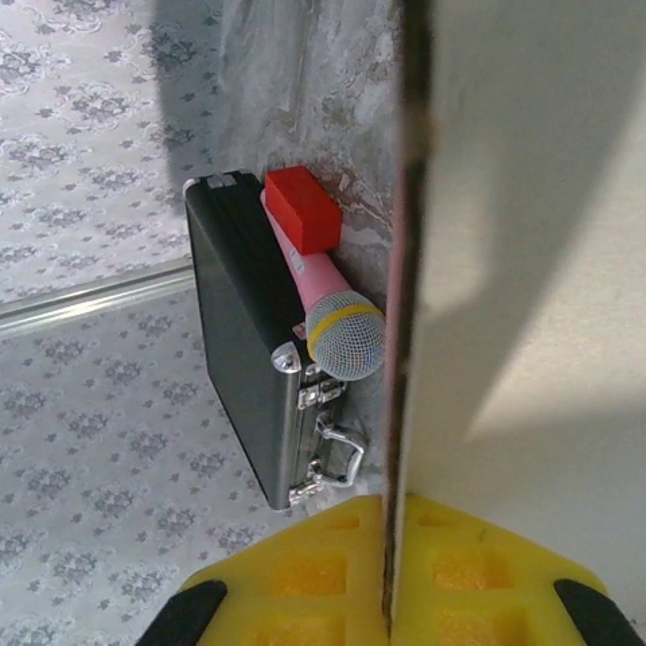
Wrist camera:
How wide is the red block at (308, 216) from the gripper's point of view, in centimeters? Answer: It's about 3.7 cm across.
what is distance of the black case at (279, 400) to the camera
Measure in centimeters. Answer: 38.6 cm from the camera.
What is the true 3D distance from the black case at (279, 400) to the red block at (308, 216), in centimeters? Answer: Straight line: 13.7 cm.
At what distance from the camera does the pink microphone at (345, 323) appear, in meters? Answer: The camera is 0.311 m from the pink microphone at (345, 323).
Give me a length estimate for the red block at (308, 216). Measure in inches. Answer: About 2.7 in.
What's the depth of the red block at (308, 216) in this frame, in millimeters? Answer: Maybe 339 mm.
